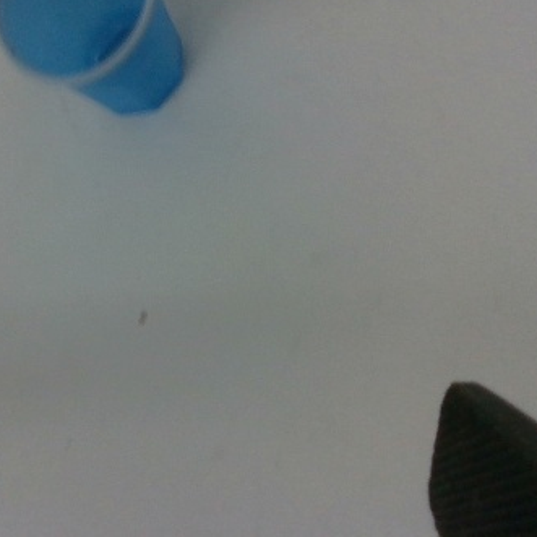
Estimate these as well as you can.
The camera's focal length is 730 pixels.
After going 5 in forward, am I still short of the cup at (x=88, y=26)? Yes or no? yes
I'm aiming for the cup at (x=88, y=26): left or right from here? left
